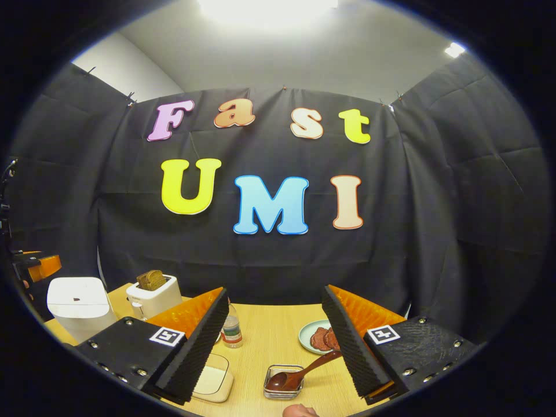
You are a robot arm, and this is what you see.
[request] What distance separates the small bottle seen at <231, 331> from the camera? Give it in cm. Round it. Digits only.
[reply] 39
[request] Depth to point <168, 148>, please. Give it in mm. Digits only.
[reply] 878
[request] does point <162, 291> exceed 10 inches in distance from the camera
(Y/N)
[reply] Y
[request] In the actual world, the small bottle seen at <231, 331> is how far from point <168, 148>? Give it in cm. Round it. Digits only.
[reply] 104
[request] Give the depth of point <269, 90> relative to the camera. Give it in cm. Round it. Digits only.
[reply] 100
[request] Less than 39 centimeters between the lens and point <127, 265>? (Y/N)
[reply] N
